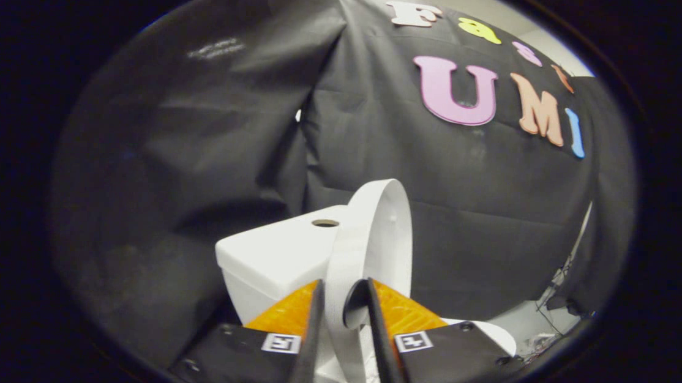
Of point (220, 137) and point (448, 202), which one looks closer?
point (220, 137)

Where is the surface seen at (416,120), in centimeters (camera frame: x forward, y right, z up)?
(54.9, 22.7, 25.5)

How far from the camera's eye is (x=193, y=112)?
0.232 m

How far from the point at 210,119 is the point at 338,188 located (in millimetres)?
427

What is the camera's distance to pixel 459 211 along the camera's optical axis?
54.6cm

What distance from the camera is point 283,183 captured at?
491 millimetres

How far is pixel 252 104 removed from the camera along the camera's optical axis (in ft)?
1.128

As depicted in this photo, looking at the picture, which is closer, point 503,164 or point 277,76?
point 277,76

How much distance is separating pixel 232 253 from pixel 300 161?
1.396ft

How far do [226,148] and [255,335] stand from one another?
32.6 centimetres

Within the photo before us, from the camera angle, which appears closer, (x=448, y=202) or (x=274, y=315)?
(x=274, y=315)

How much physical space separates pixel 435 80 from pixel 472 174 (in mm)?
372

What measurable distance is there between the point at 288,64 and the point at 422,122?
426 mm

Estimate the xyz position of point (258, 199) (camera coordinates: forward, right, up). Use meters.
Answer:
(0.357, -0.157, -0.016)

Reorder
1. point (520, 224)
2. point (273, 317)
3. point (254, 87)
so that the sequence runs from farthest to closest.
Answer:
1. point (520, 224)
2. point (254, 87)
3. point (273, 317)

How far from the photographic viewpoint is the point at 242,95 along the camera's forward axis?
1.042 feet

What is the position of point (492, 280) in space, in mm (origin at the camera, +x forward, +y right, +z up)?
(532, 583, -382)

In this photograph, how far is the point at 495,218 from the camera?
51.4 cm

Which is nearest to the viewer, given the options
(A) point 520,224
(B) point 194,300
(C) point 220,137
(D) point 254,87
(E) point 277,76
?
(B) point 194,300

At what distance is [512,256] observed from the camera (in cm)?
50.4

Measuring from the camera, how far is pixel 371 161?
59.7 centimetres

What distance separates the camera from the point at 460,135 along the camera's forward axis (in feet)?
1.702

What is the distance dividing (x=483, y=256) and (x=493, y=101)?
0.619 meters
